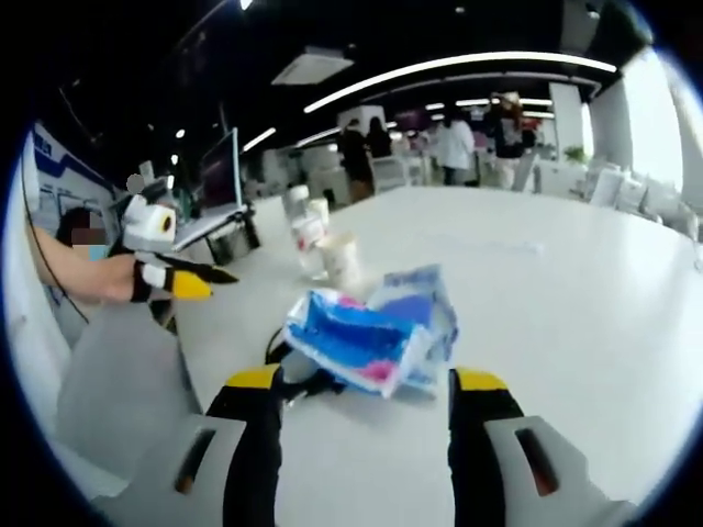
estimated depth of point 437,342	249 mm
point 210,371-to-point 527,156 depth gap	871 mm
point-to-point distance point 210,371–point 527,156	1820 mm
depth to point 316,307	252 mm
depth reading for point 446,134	2341 mm
